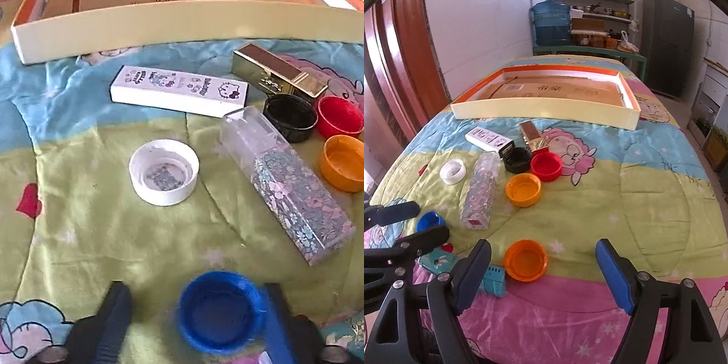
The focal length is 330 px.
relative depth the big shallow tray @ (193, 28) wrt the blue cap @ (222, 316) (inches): 4
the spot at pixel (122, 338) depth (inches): 4
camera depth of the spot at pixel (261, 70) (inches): 7
